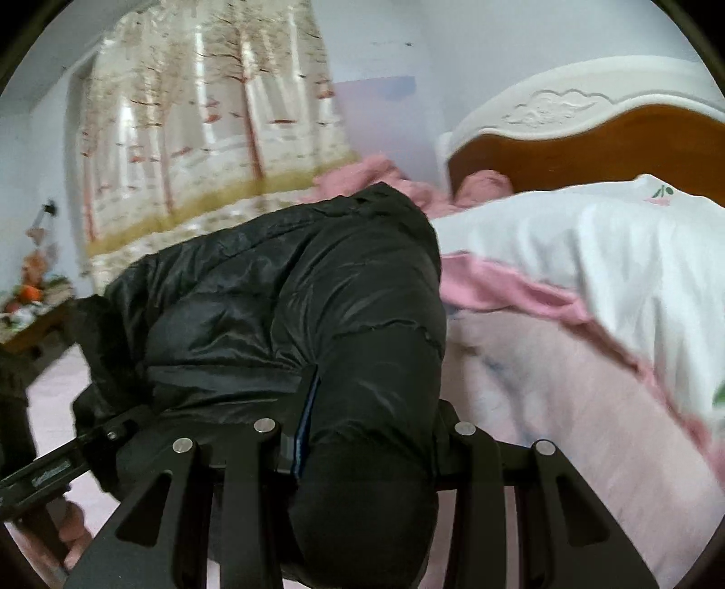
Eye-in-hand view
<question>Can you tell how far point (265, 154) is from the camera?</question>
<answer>approx. 106.9 centimeters</answer>
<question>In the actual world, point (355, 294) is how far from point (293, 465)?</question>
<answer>approx. 7.3 centimeters</answer>
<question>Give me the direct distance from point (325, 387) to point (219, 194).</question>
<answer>approx. 124.3 centimeters</answer>
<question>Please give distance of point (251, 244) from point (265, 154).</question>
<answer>approx. 115.5 centimeters</answer>
